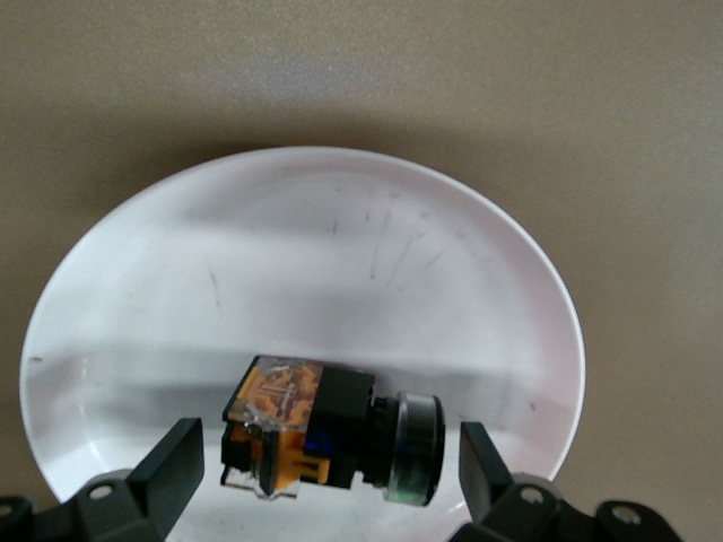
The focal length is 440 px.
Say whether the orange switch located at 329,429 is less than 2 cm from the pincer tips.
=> no
